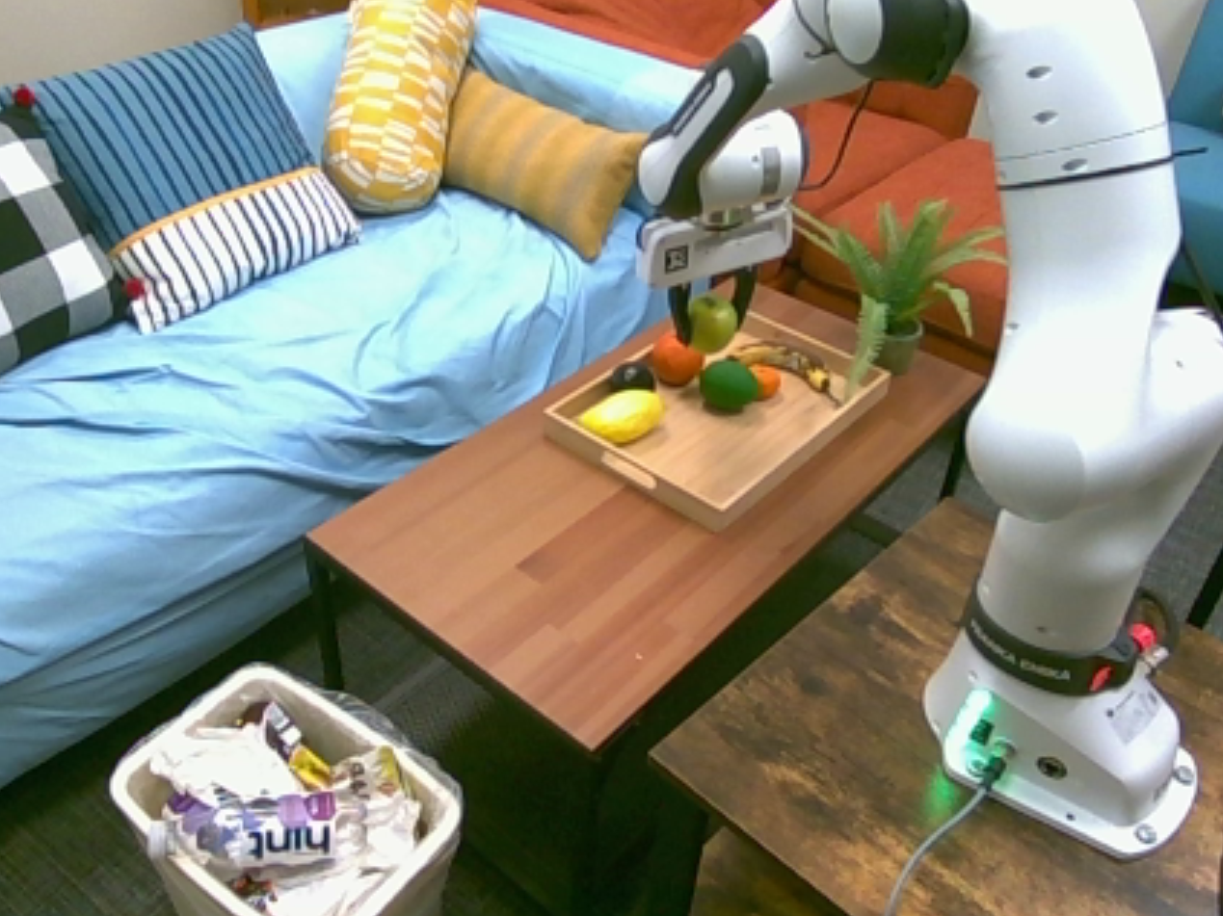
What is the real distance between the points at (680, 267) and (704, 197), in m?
0.18
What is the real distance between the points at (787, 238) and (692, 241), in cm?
13.3
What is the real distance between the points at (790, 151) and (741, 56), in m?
0.18
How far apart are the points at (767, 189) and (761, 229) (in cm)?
18.1
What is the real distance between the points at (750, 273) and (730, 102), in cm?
38.6
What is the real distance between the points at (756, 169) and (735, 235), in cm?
19.0
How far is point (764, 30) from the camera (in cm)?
101.7
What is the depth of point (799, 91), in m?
1.02
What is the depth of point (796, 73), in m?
1.00
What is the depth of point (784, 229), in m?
1.39
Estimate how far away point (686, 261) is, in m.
1.35
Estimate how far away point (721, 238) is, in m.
1.36
